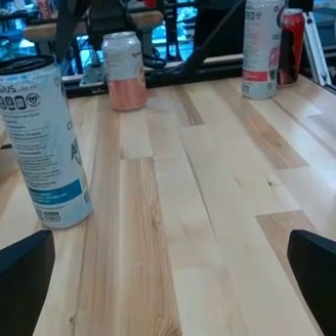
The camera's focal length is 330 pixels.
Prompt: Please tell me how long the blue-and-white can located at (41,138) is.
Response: Tip to tip, the blue-and-white can located at (41,138) measures about 0.158 meters.

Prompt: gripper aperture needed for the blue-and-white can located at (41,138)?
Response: Measured across, the blue-and-white can located at (41,138) comes to 0.053 meters.

